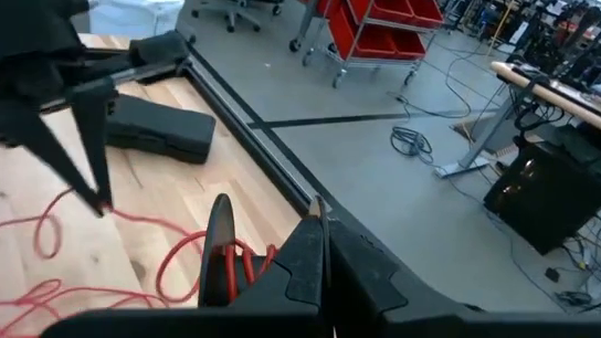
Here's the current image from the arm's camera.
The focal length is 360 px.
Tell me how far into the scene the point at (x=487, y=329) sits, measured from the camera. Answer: That's 3.6 cm.
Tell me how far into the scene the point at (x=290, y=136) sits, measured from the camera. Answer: That's 221.6 cm.
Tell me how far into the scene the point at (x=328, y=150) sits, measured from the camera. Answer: That's 222.4 cm.
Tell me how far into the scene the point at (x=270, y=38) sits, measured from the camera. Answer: That's 358.0 cm.
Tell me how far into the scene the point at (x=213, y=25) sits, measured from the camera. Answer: That's 333.9 cm.
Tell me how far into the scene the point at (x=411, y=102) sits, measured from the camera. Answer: That's 345.7 cm.
